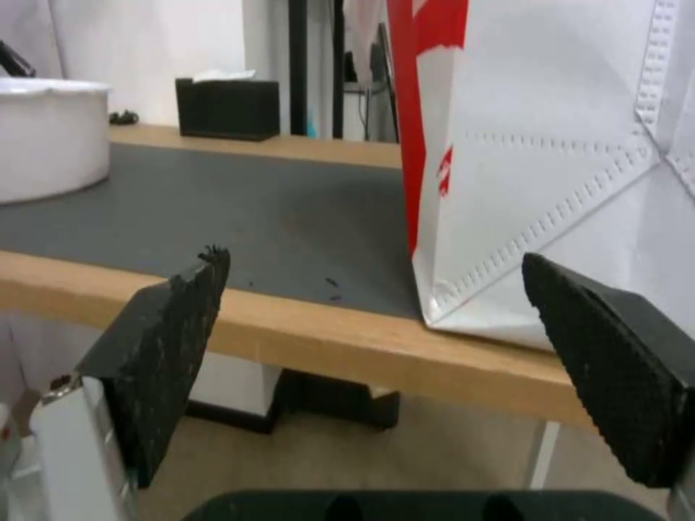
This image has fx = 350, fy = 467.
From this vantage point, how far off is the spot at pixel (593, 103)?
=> 19.4 centimeters
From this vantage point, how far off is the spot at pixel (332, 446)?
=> 119.1 centimeters
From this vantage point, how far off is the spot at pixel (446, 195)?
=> 23.1 centimeters
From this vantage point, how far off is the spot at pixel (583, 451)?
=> 120.6 centimeters
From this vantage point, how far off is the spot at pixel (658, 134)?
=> 18.7 centimeters
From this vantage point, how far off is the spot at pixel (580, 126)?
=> 19.8 centimeters
